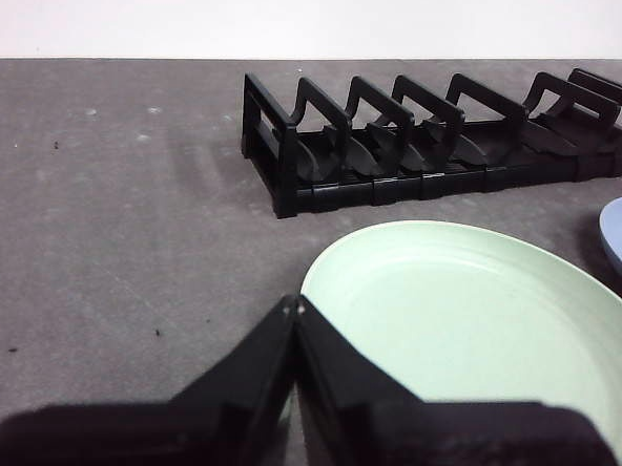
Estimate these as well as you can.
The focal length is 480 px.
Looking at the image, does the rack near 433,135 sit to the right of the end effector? yes
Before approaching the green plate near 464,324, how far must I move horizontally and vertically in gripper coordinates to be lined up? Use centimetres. 10.5 centimetres right, 9.5 centimetres down
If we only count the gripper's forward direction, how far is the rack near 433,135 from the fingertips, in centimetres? 32.9 centimetres
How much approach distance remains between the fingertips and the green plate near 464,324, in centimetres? 13.7 centimetres
